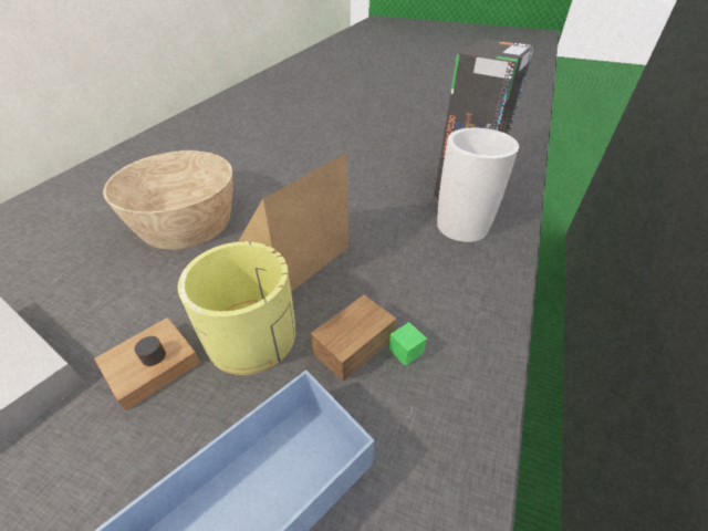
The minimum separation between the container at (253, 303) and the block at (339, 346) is 19 mm.
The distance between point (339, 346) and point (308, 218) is 122 mm.
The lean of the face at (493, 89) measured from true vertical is 0 deg.
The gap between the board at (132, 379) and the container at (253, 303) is 7 mm.
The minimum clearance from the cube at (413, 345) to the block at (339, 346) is 5 mm.
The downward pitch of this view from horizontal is 43 deg.
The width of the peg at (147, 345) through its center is 18 mm.
